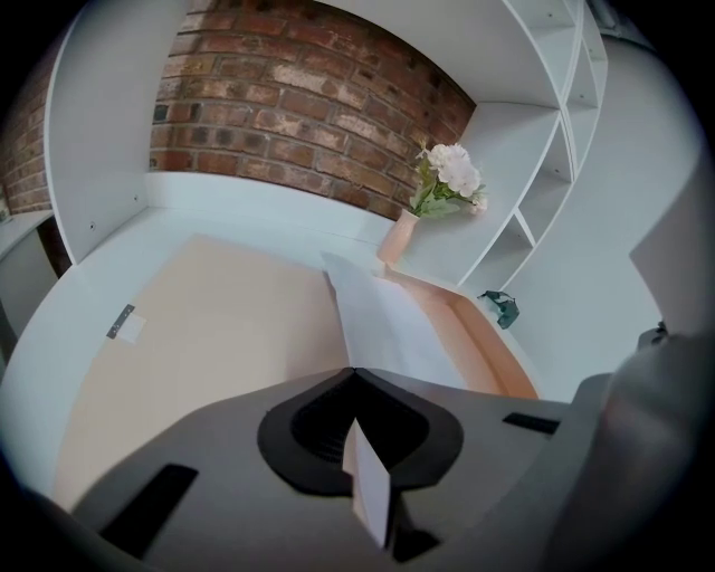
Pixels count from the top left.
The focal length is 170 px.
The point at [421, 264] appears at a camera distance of 43.1 cm.
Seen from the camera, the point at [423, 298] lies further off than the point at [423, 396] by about 24.2 cm.
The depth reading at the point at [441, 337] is 25.9 cm.
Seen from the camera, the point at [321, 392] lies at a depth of 7.5 cm.
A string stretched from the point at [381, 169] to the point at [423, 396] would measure 51.3 cm.
